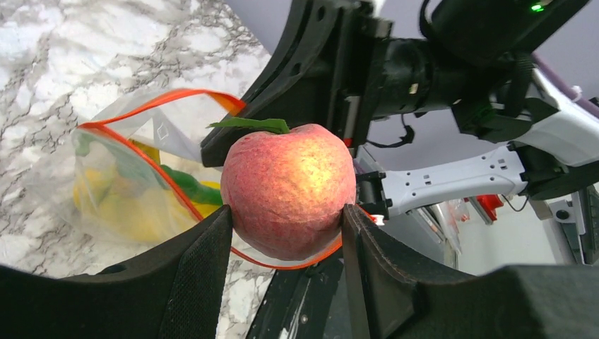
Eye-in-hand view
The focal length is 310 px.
Which one is deeper in the image, pixel (x=517, y=41) or pixel (x=484, y=288)?
pixel (x=517, y=41)
Tell me the distance from the viewpoint to pixel (x=572, y=161).
around 37.2 centimetres
the camera and pixel (x=430, y=58) more than 12 centimetres apart?
yes
Pixel (x=482, y=201) farther than pixel (x=327, y=181) by?
around 117.7 centimetres
Give me the range from the camera to pixel (x=458, y=174).
around 45.4 centimetres
Work out how far pixel (x=484, y=288) is from pixel (x=430, y=58).
around 20.9 centimetres
Pixel (x=458, y=174) to pixel (x=482, y=201), how far?
around 102.0 centimetres
